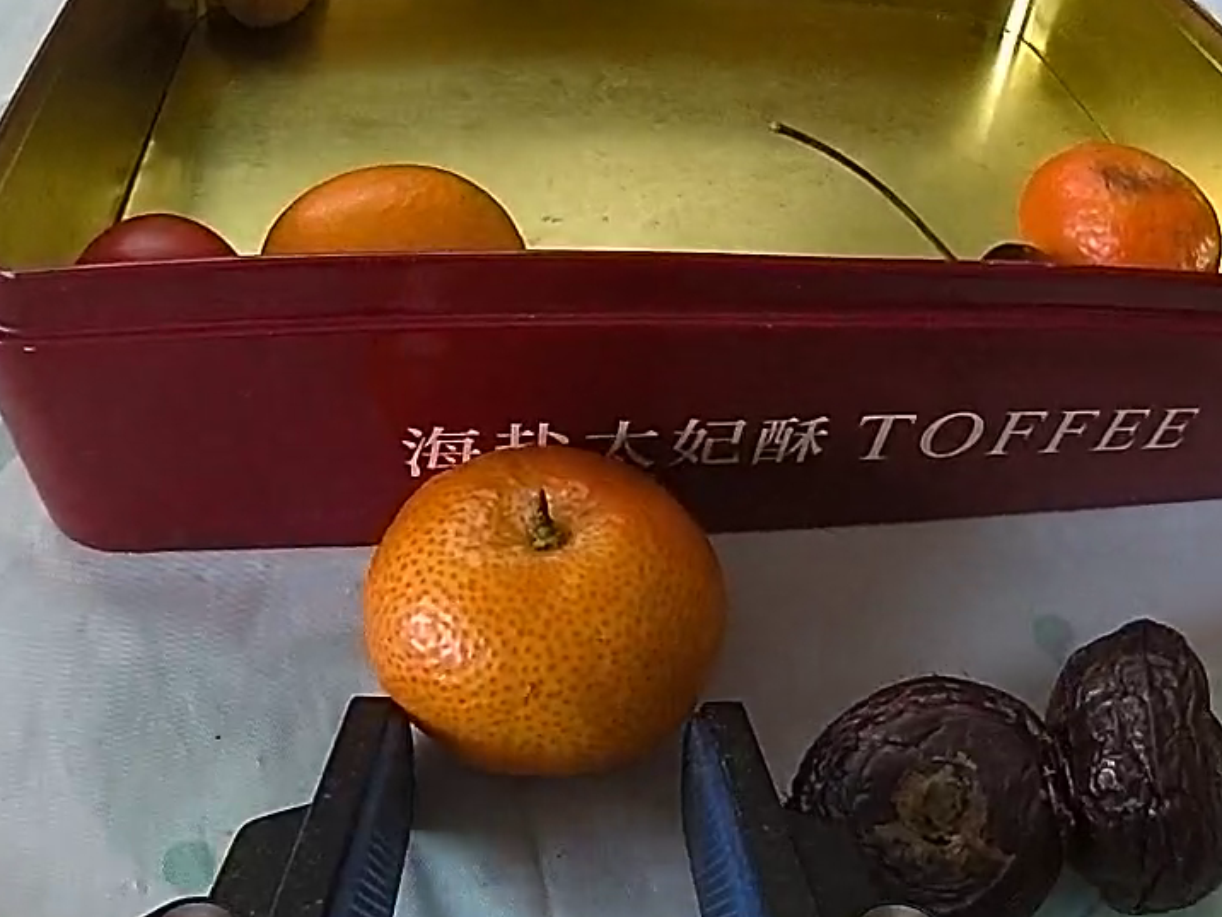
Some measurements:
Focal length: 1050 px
Input: Suppose a pointer is wrongly resting on the fruit near (944, 776) instead of the orange near (536, 598). To fix it, should it slide right or left in the picture?
Output: left
Input: In Hebrew reading order, which of the orange near (536, 598) or the fruit near (944, 776) would be read last?
Output: the orange
Input: If the photo were read like a map with north at the top, which of the orange near (536, 598) or the fruit near (944, 776) would be further south?
Output: the fruit
Input: In a top-to-bottom list of what's in the photo, would the orange near (536, 598) be placed ahead of the fruit near (944, 776)?
Output: yes
